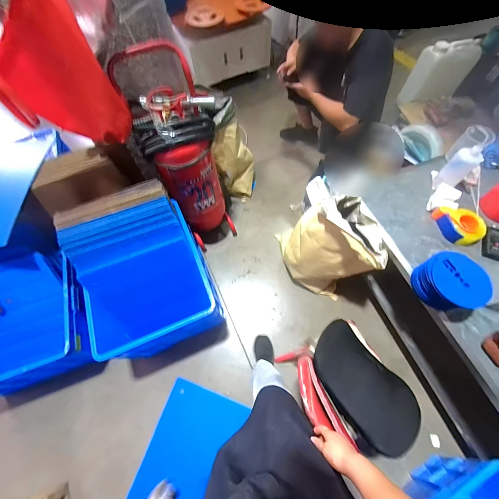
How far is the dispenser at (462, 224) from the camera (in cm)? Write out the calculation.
Edges: (431, 218), (486, 224)
True size ~ 22.2 cm
Apparent size = sqrt((486 - 431)**2 + (224 - 218)**2) = 55 px
Focal length ~ 230 px
Distance = focal length * true size / apparent size = 230 * 22.2 / 55 = 92.8 cm
